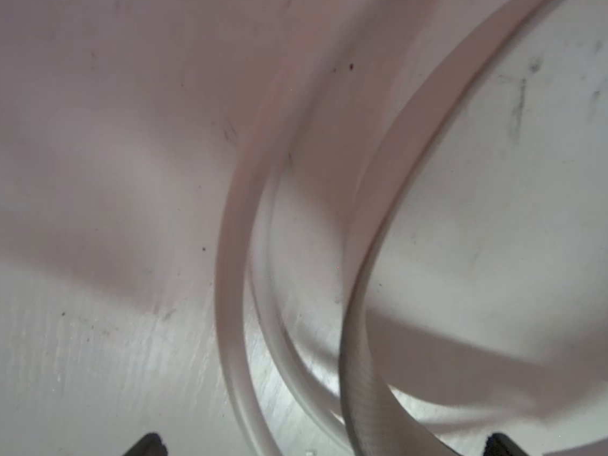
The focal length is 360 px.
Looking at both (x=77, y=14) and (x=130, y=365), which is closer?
(x=77, y=14)

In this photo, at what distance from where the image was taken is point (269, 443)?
0.447 ft

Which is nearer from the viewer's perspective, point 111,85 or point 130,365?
point 111,85

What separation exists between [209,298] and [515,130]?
0.107 metres

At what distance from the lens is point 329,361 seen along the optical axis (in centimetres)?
12.7

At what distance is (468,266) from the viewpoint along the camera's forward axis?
120mm

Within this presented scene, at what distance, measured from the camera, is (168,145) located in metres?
0.103

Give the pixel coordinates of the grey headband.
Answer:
(355, 337)

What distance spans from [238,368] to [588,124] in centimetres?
13.6

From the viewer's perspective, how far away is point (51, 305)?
0.374 ft

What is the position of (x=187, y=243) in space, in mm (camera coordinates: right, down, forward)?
(-35, 5, 112)

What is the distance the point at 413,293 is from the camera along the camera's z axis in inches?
4.79

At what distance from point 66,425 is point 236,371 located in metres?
0.062

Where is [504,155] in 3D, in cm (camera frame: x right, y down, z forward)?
(6.3, -2.1, 11.0)

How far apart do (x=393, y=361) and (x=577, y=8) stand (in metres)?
0.116

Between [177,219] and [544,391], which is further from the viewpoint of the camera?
[544,391]

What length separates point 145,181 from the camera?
10.6cm

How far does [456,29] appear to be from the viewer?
100 mm
